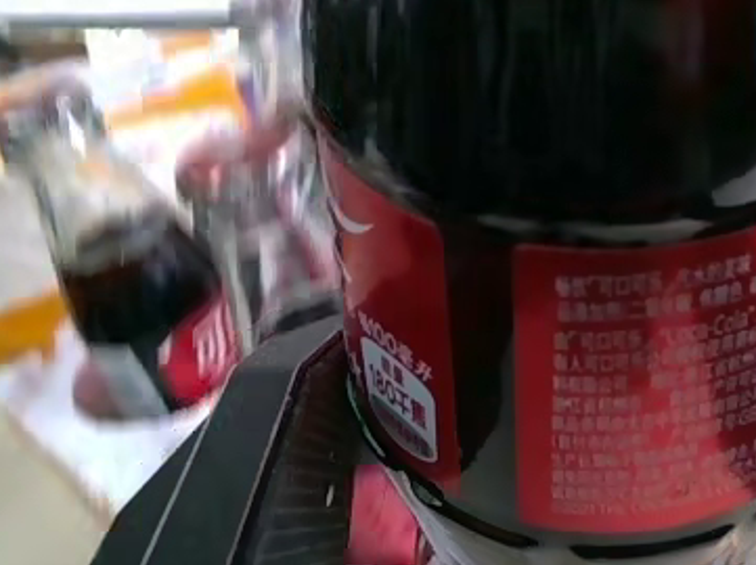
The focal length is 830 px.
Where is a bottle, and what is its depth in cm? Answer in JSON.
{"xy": [139, 281], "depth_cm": 26.2}
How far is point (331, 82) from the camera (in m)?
0.062
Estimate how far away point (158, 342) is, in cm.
26.3
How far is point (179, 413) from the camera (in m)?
0.249
